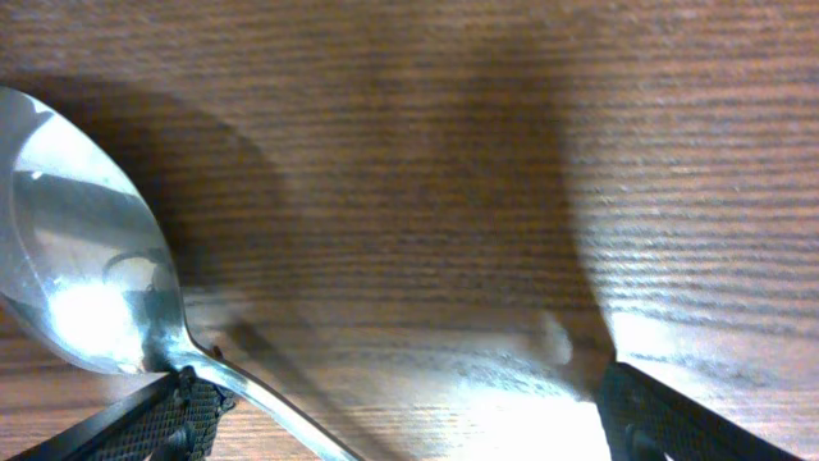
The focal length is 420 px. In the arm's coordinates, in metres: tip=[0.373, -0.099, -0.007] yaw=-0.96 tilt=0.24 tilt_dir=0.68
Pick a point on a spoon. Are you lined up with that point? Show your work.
Spoon: at (90, 282)
Where the gripper would land: (405, 375)
Gap right in the image ≈ -0.062 m
Gap up in the image ≈ 0.026 m
Image right, in the arm's axes = (cos(yaw), sin(yaw)) = (cos(-0.96), sin(-0.96)) = (0.574, -0.819)
Image up, in the arm's axes = (-sin(yaw), cos(yaw)) = (0.819, 0.574)
Move = gap right × image right + gap up × image up = -0.062 × (0.574, -0.819) + 0.026 × (0.819, 0.574) = (-0.014, 0.066) m
New position = tip + move = (0.373, -0.099) + (-0.014, 0.066) = (0.359, -0.033) m
Length of the move = √((-0.014)² + 0.066²) = 0.067 m
Lined up (within 0.02 m)? 0.067 ≥ 0.02, so no
